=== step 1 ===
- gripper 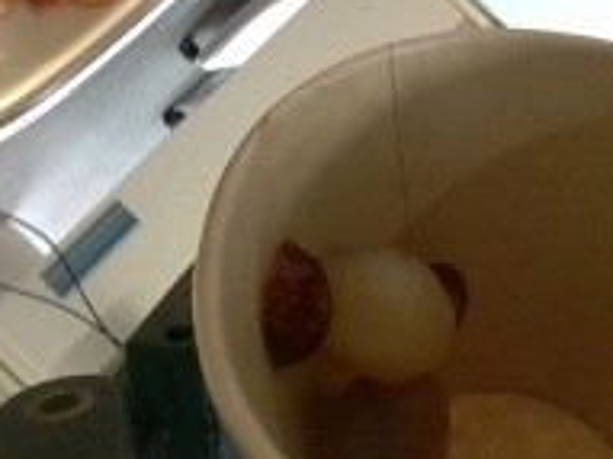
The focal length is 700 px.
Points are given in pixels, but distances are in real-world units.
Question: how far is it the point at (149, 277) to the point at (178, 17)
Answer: It comes to 0.72 m.

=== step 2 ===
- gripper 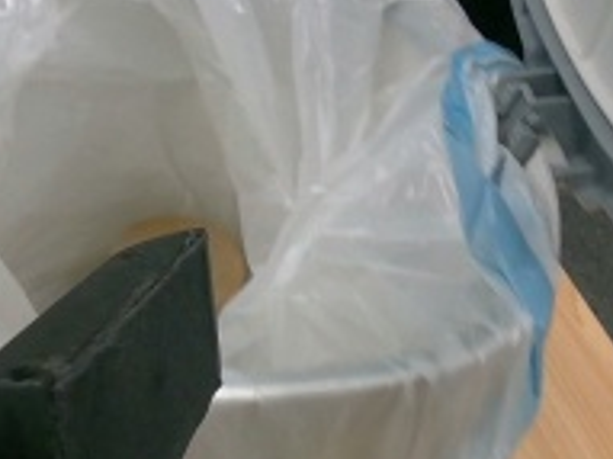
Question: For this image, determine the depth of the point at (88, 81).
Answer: The camera is 0.26 m from the point at (88, 81).

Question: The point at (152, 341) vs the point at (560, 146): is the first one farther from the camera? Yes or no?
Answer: No.

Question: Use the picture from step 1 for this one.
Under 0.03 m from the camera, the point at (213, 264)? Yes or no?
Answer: No.

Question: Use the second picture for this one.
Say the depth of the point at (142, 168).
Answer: I'd estimate 0.30 m.

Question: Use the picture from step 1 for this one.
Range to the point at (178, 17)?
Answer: I'd estimate 1.83 m.

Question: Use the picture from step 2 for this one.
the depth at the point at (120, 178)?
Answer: 0.30 m or so.

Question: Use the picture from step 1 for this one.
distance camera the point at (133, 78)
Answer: The camera is 1.93 m from the point at (133, 78).

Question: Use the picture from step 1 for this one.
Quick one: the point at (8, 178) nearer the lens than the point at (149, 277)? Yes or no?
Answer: No.

